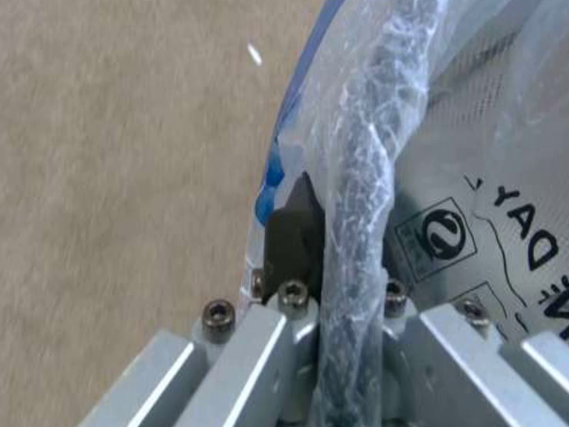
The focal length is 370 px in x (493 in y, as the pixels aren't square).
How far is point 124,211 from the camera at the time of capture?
418mm

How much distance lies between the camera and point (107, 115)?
44.3cm

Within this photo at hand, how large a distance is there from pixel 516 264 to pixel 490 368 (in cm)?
16.9

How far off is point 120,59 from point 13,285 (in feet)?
0.760

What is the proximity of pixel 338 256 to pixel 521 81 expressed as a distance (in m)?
0.167

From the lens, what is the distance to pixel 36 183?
1.336ft

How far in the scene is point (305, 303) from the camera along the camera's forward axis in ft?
0.351

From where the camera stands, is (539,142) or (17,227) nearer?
(539,142)

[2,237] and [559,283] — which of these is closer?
[559,283]

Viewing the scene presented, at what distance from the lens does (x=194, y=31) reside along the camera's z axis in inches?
19.77

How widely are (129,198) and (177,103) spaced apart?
109mm

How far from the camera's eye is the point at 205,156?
0.456 metres

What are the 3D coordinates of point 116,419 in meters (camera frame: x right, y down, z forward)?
(-0.032, 0.029, 0.070)

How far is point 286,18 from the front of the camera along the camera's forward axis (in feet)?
1.815

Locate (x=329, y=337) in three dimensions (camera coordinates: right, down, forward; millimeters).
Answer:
(12, 25, 102)

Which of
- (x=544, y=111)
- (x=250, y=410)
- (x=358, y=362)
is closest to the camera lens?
(x=250, y=410)

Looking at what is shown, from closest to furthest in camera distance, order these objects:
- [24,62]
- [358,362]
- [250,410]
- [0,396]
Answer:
[250,410] → [358,362] → [0,396] → [24,62]

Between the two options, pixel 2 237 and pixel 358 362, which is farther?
pixel 2 237

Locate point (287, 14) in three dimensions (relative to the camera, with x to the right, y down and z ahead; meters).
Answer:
(0.005, -0.225, 0.556)

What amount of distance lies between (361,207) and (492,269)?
0.163 metres

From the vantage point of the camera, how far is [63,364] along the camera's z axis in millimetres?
369

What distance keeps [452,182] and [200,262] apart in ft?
0.927

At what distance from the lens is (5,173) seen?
1.327 feet
